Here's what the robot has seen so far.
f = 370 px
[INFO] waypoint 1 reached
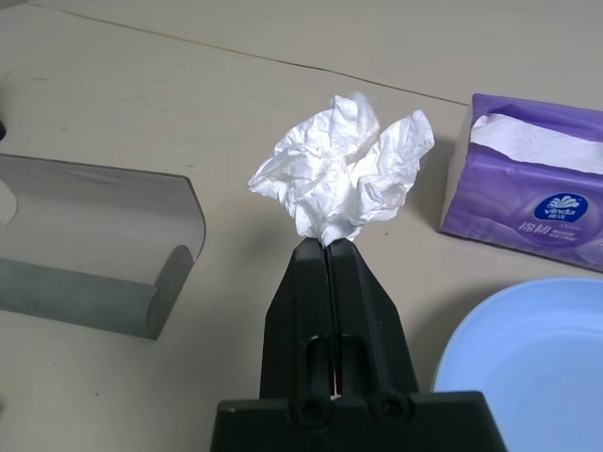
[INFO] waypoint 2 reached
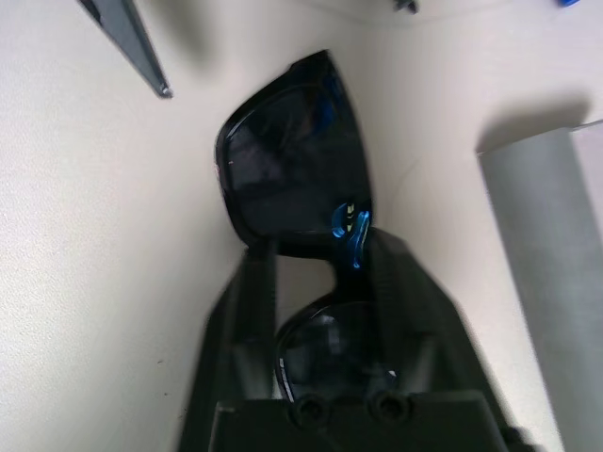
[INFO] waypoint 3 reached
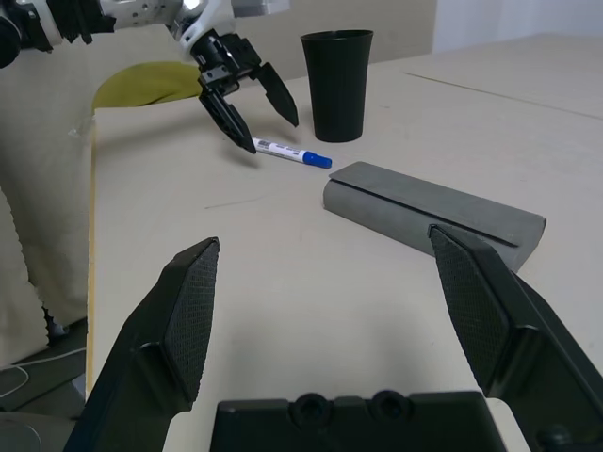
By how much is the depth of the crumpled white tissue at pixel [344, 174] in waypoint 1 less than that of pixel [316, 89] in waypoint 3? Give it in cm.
27.7 centimetres
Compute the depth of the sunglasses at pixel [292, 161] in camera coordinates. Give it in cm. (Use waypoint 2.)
roughly 12.7 centimetres
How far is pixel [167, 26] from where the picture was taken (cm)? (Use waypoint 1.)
roughly 58.5 centimetres
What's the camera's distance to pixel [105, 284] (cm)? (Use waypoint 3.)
roughly 23.9 centimetres
